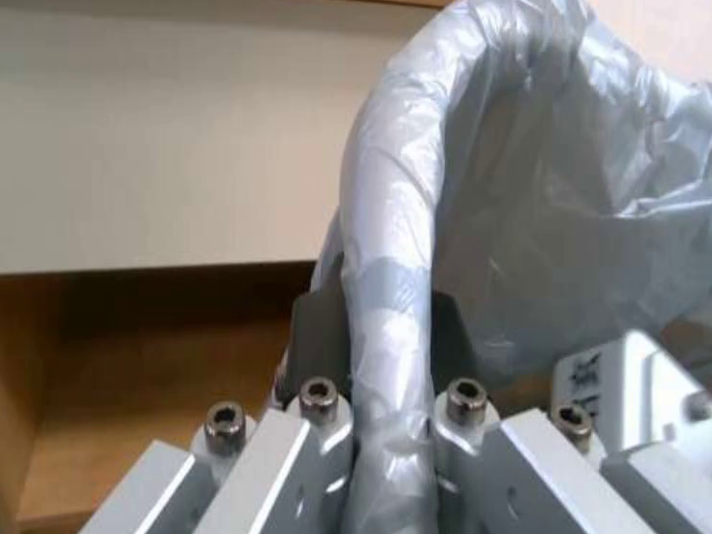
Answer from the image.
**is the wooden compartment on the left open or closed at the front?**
open

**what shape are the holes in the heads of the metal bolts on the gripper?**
hexagonal

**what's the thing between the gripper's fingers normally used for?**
it's normally used for holding trash or carrying things.

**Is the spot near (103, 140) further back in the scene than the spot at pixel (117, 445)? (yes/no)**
no

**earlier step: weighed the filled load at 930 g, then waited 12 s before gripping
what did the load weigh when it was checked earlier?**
930 g

